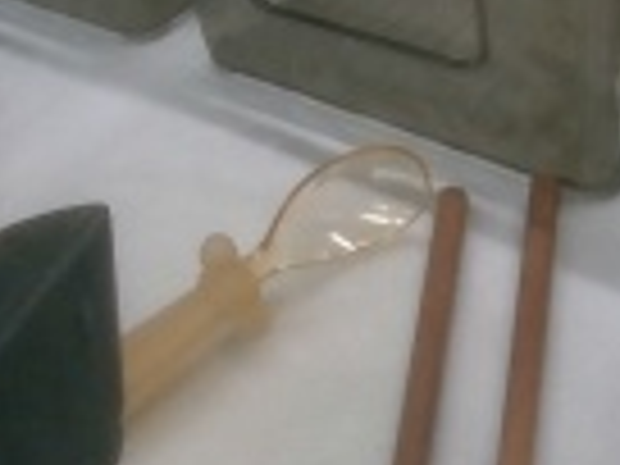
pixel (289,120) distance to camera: 30.1 centimetres
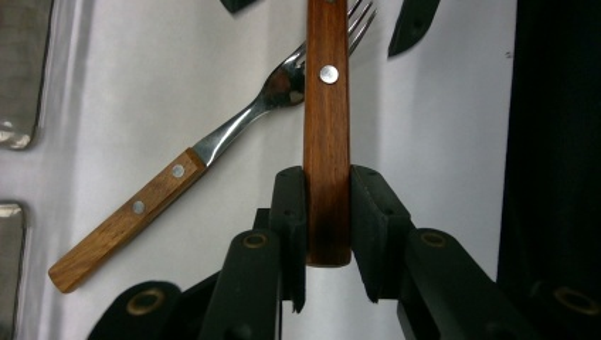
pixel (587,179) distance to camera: 15.1 centimetres
